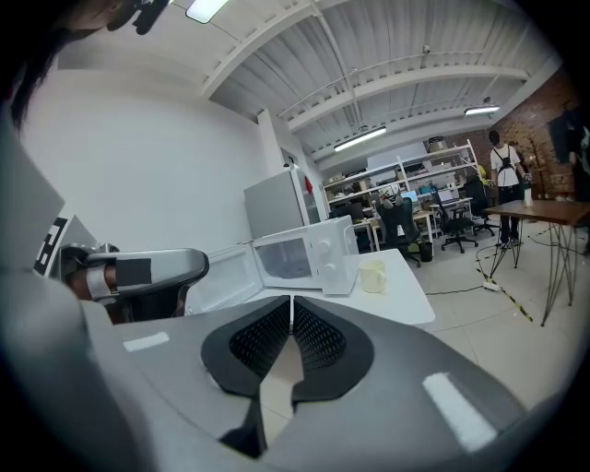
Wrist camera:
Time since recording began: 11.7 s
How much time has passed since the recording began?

11.7 seconds

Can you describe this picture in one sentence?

A wide-angle view over a gripper shows a white microwave with its door open and a pale yellow cup on a white table, in a workshop-like room with desks, office chairs and a person standing in the background.

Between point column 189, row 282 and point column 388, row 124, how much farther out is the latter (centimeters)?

Approx. 216.0 cm

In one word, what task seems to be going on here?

Microwaving

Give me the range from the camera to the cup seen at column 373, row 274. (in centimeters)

Approx. 35.7 cm

